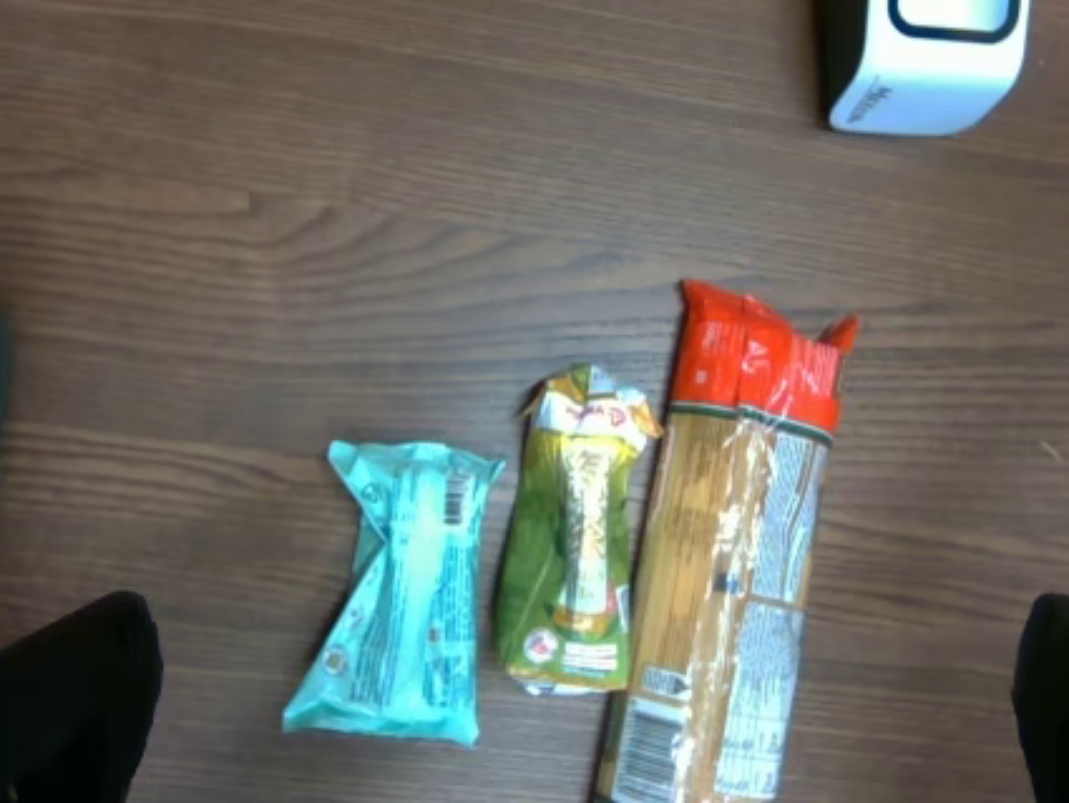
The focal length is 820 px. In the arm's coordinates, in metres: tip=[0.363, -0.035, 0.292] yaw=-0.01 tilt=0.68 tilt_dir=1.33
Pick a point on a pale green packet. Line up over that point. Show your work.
Pale green packet: pixel (388, 685)
Spot straight below the gripper: (455, 554)
Gap right in the picture ~ -0.025 m
Gap up in the picture ~ -0.054 m
Picture right, in the arm's axes = (cos(yaw), sin(yaw)) = (cos(-0.01), sin(-0.01)) = (1.000, -0.010)
Picture up, in the arm's axes = (-sin(yaw), cos(yaw)) = (0.010, 1.000)
Move = gap right * picture right + gap up * picture up = -0.025 * (1.000, -0.010) + (-0.054) * (0.010, 1.000) = (-0.026, -0.054) m
Target = tip + move = (0.363, -0.035) + (-0.026, -0.054) = (0.337, -0.089) m
Length of the move = sqrt((-0.026)**2 + (-0.054)**2) = 0.060 m
Lined up before the move (within 0.02 m)? 0.060 >= 0.02, so no
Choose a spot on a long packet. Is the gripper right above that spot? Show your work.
Long packet: pixel (697, 736)
Spot straight below the gripper: (455, 554)
Gap right in the picture ~ 0.106 m
Gap up in the picture ~ -0.076 m
Picture right, in the arm's axes = (cos(yaw), sin(yaw)) = (cos(-0.01), sin(-0.01)) = (1.000, -0.010)
Picture up, in the arm's axes = (-sin(yaw), cos(yaw)) = (0.010, 1.000)
Move = gap right * picture right + gap up * picture up = 0.106 * (1.000, -0.010) + (-0.076) * (0.010, 1.000) = (0.105, -0.077) m
Target = tip + move = (0.363, -0.035) + (0.105, -0.077) = (0.468, -0.112) m
Length of the move = sqrt(0.105**2 + (-0.077)**2) = 0.130 m
Lined up (within 0.02 m)? 0.130 >= 0.02, so no
